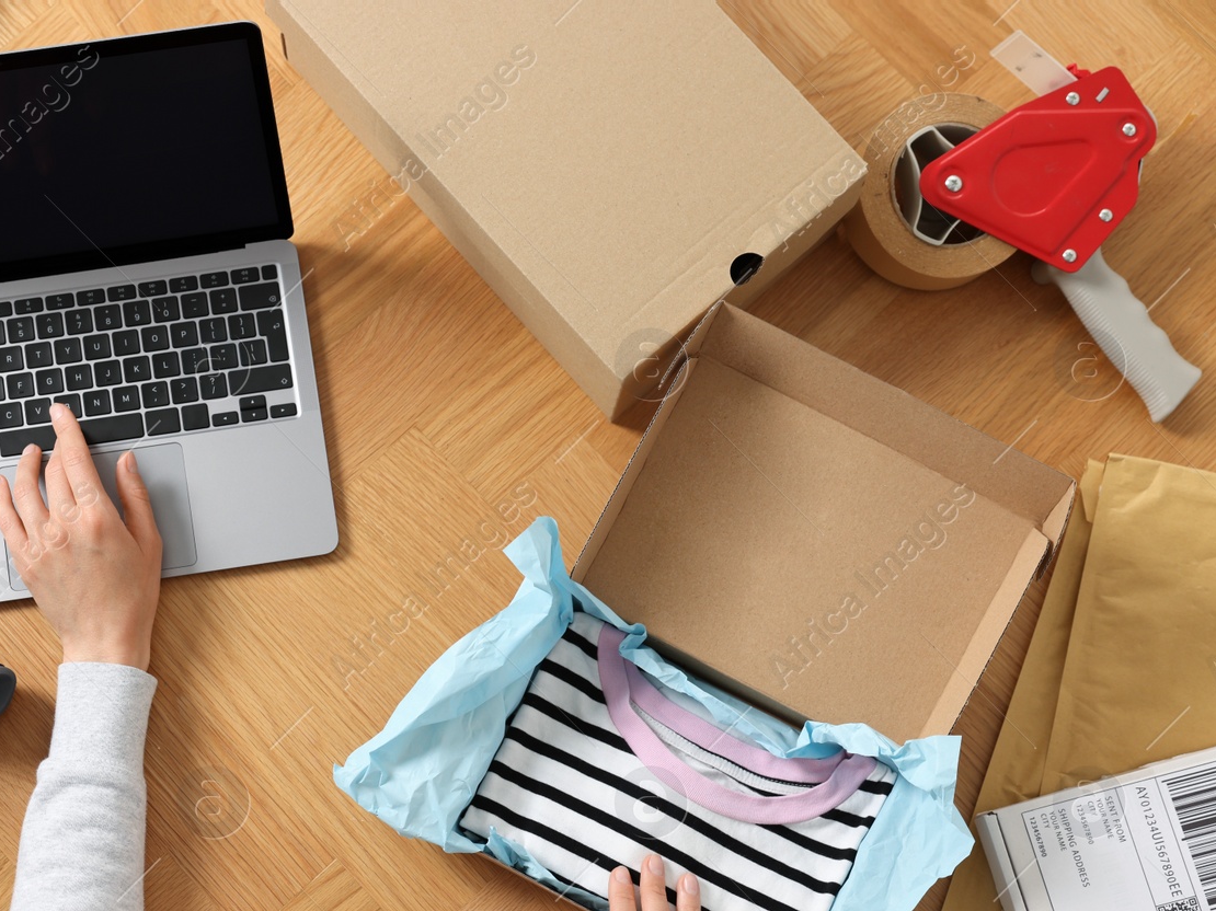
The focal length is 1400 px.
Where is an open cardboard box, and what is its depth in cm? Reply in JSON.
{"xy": [821, 534], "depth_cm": 84.3}
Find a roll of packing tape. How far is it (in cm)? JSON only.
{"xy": [903, 204], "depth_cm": 88.0}
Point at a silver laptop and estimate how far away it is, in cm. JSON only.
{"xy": [60, 297], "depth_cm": 88.4}
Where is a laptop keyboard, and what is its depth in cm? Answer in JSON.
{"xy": [76, 367], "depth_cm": 88.3}
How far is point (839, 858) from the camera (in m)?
0.82
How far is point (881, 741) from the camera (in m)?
0.80
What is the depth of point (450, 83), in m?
0.83
